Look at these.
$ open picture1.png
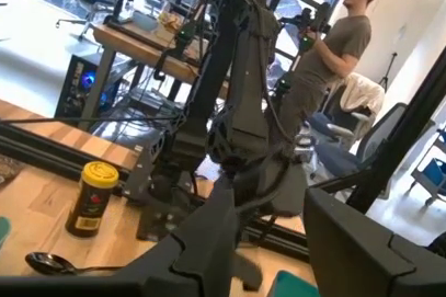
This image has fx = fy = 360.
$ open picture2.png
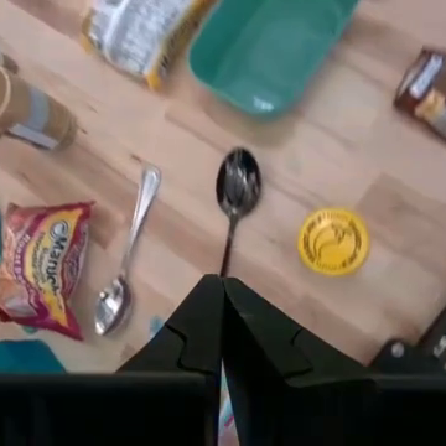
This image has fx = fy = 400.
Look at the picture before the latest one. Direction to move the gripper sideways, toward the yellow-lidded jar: left.
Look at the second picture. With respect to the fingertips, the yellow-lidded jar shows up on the right side of the frame.
